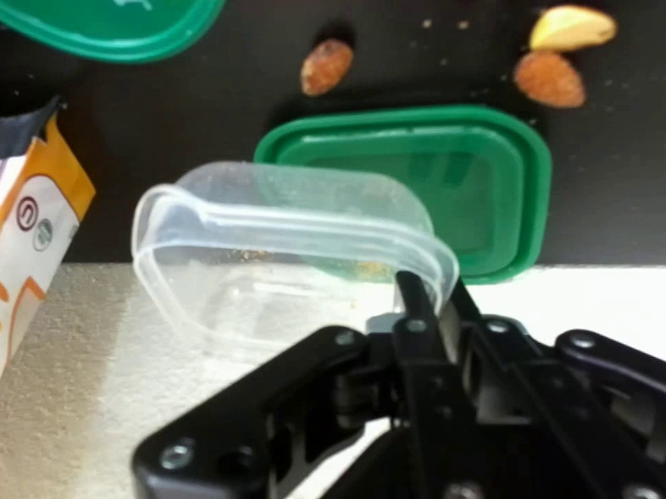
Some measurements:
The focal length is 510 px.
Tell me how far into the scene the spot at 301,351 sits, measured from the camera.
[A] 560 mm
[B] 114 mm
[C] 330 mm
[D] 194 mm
B
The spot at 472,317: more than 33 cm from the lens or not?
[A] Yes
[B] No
B
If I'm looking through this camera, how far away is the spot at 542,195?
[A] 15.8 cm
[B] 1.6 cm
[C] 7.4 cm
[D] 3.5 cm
A
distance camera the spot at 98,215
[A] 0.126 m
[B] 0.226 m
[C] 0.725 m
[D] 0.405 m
B
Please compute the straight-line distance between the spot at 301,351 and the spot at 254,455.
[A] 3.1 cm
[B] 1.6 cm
A
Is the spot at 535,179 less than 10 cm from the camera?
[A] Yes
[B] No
B
